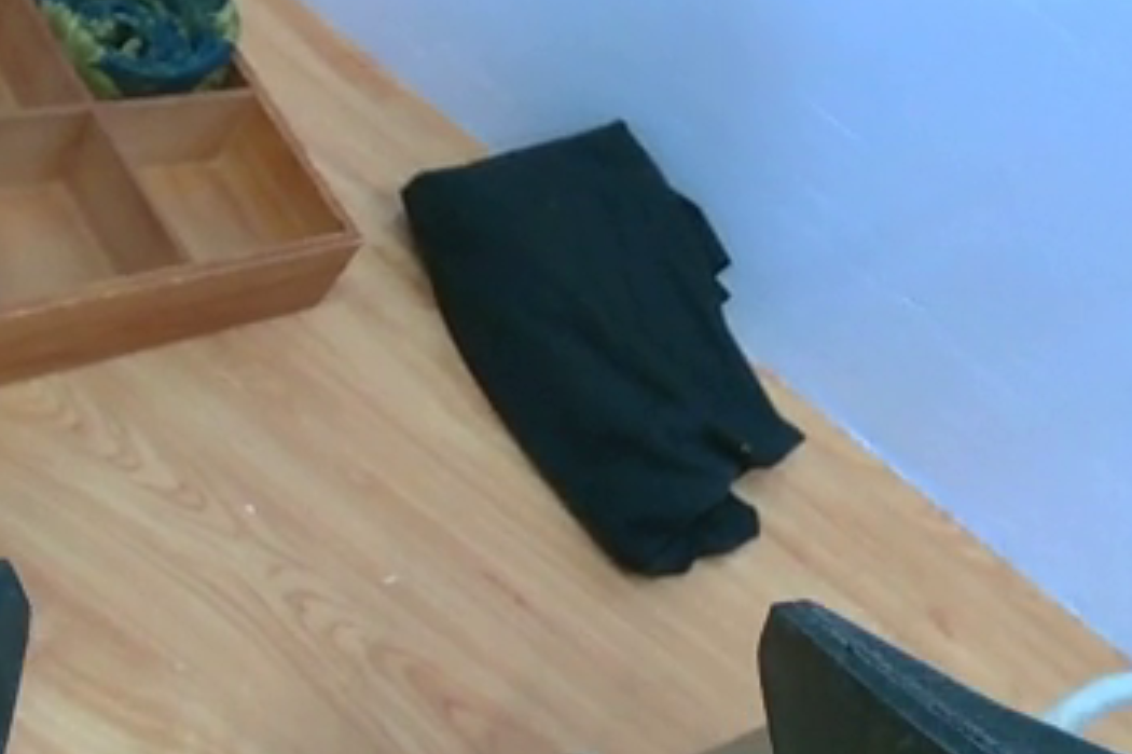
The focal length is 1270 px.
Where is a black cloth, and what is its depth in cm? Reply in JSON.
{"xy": [574, 266], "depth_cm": 61.5}
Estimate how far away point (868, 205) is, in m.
0.652
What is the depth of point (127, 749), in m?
0.430
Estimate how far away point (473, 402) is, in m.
0.603
